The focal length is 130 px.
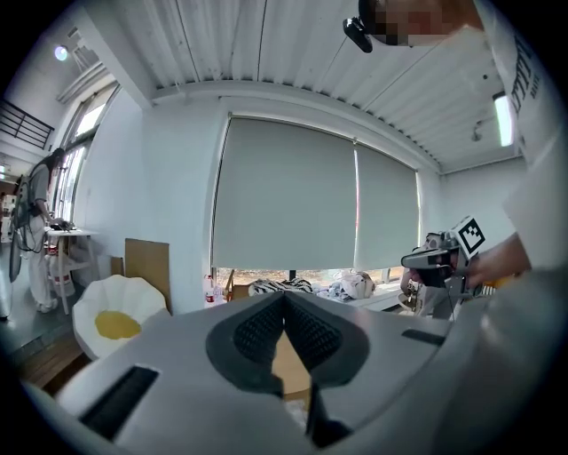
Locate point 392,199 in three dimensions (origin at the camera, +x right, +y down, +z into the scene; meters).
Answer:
(1.724, -0.404, 1.721)

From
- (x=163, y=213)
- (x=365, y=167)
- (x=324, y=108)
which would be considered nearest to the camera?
(x=163, y=213)

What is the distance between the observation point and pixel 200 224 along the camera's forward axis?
110.4 centimetres

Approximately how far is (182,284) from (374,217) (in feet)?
8.00

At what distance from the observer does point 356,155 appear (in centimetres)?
160.4

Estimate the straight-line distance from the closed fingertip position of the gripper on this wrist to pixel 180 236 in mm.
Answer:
1353

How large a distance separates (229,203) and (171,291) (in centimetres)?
108.3

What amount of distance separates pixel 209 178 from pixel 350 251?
1.79m

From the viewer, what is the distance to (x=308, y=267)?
1.48 metres

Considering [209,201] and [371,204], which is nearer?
[209,201]

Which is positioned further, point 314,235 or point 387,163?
point 387,163

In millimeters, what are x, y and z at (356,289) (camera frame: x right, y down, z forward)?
(873, 757, 1373)

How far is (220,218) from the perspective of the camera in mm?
1317

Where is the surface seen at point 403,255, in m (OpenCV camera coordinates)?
(2.044, 0.511, 1.774)

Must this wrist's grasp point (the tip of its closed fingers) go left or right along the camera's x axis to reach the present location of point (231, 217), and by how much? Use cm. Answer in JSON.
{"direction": "left", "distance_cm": 54.0}

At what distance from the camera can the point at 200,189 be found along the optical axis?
1103 mm

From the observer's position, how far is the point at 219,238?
51.76 inches

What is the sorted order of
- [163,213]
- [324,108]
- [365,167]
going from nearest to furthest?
[163,213]
[324,108]
[365,167]

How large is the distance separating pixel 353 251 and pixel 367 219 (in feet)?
1.57

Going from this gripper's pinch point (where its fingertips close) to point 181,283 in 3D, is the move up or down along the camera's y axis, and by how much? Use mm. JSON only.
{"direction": "down", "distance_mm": 506}

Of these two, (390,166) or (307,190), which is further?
(390,166)

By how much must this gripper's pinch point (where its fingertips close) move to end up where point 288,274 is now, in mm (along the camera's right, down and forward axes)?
(68, 522, 1408)

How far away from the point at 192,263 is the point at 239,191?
0.85m

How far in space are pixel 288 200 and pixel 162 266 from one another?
1.47 m

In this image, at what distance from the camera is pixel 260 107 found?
4.057 feet

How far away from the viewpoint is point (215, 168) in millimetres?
1230

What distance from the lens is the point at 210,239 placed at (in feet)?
4.20
